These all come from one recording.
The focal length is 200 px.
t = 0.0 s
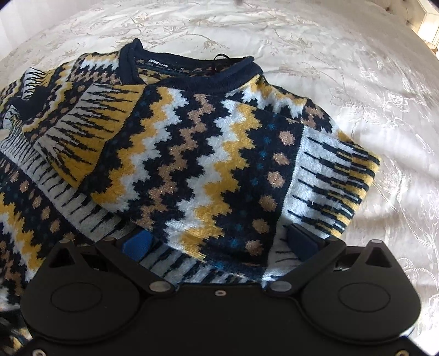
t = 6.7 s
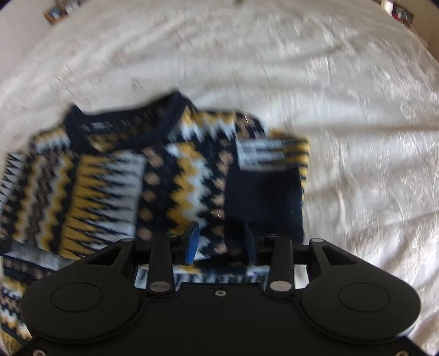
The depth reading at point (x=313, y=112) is 21.6 centimetres.
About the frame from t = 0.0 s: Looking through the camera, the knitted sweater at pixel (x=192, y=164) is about 13.6 centimetres away.
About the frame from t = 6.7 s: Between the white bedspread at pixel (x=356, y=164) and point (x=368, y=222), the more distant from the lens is the white bedspread at pixel (x=356, y=164).
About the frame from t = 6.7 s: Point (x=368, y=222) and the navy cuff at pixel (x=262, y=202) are 10.9 centimetres apart.
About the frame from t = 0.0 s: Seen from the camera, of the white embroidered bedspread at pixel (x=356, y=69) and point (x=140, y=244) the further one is the white embroidered bedspread at pixel (x=356, y=69).
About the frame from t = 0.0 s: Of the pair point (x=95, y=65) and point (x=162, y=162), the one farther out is point (x=95, y=65).
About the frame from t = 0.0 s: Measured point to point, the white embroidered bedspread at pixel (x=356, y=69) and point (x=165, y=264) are 35.5 centimetres apart.
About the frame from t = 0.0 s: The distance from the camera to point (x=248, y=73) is 17.1 centimetres.
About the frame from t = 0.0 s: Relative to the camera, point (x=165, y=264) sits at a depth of 10.6 centimetres.
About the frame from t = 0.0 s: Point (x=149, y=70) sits 19.9 centimetres from the camera.
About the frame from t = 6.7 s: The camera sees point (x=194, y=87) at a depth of 23.7 centimetres.
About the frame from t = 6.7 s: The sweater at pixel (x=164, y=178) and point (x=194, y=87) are 12.8 centimetres apart.
